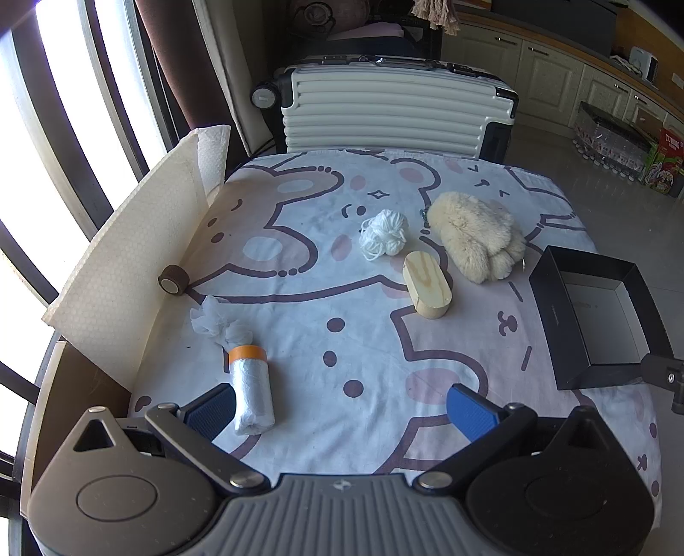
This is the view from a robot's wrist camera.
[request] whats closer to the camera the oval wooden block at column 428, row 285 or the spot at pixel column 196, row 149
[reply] The oval wooden block at column 428, row 285, by the look of it.
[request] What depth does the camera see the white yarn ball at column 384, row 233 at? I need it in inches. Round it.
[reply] Its depth is about 16 in.
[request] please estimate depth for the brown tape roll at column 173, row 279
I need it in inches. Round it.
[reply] That's 16 in.
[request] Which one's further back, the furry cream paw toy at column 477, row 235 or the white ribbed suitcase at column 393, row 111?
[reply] I think the white ribbed suitcase.
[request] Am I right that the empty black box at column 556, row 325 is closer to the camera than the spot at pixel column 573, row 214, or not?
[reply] yep
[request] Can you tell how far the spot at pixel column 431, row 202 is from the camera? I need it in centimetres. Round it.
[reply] It's roughly 52 cm from the lens.
